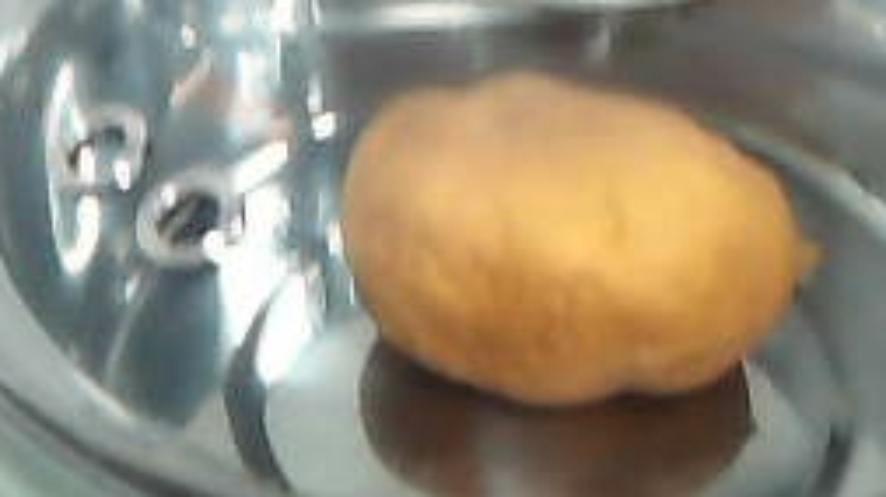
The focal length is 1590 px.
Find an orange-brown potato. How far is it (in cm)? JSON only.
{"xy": [562, 243], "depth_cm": 29.2}
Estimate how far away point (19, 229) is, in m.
0.276
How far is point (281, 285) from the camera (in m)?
0.376
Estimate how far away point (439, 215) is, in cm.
30.0
